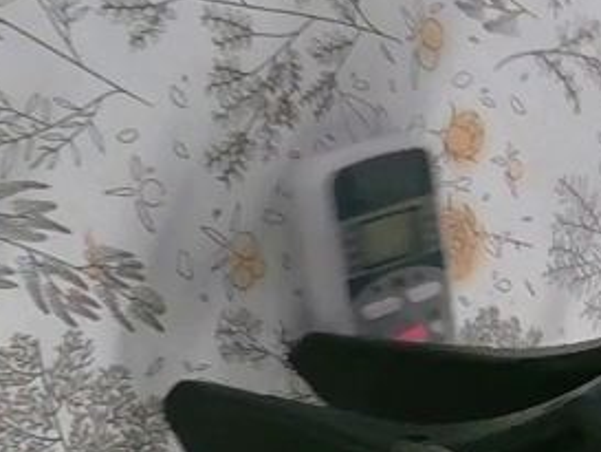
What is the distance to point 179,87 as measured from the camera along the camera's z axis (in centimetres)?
28.3

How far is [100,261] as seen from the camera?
0.27m

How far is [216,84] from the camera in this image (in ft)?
0.96

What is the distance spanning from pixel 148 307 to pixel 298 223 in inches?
2.39

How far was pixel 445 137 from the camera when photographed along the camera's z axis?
0.35 metres

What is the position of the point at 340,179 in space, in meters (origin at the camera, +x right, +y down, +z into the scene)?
(0.011, -0.014, 0.307)

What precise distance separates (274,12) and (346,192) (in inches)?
2.37

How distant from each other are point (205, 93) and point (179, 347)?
7.6 cm

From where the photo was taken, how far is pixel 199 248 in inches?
11.33

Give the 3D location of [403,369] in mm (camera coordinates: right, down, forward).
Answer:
(30, 43, 286)

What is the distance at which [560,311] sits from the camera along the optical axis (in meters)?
0.40

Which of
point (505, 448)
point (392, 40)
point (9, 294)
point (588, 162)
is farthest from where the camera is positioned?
point (588, 162)

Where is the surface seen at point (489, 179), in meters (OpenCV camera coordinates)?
(0.069, -0.016, 0.368)

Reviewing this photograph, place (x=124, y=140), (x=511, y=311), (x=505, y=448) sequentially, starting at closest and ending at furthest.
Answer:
(x=505, y=448) < (x=124, y=140) < (x=511, y=311)

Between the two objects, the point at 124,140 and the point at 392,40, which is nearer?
the point at 124,140

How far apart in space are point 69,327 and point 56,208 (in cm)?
3.3

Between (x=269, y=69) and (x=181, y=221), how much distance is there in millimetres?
57

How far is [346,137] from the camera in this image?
0.32m

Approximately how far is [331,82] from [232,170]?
4.9cm

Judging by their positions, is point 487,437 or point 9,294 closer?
point 487,437

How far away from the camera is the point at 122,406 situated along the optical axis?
27.1 cm

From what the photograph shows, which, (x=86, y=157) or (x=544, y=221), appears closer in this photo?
(x=86, y=157)

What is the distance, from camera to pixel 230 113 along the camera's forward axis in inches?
11.60
